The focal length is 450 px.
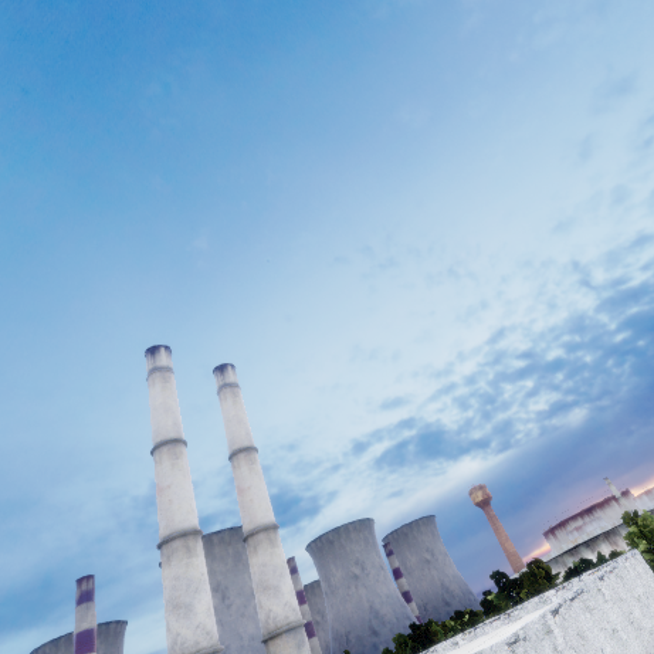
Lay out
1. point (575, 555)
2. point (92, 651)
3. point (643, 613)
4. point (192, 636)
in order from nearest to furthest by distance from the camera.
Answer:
point (643, 613)
point (192, 636)
point (575, 555)
point (92, 651)

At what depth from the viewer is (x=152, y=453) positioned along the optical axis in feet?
109

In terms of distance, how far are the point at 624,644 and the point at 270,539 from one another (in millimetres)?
22628

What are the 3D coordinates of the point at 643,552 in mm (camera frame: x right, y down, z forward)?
(23455, 16712, 34465)

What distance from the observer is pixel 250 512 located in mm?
35282

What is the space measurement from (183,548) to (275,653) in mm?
8953

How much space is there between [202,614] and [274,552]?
24.0ft

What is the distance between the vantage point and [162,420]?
1336 inches

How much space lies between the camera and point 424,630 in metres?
48.2

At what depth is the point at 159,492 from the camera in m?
31.2

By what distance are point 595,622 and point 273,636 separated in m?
21.1

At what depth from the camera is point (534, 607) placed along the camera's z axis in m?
33.7

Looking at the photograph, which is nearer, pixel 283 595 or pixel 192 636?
pixel 192 636

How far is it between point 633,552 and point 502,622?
36.3 ft

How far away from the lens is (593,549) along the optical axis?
2004 inches

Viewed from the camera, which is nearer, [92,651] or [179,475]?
[179,475]

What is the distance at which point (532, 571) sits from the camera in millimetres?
39158

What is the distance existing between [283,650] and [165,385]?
19.0 metres

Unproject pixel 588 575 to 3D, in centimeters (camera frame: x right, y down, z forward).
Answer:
(1791, 1699, 3217)

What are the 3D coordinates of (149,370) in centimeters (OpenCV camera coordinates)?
(-1381, 347, 3664)

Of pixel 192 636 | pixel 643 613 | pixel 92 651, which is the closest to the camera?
pixel 643 613

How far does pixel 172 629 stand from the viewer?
26.8 m

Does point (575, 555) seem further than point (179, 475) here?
Yes
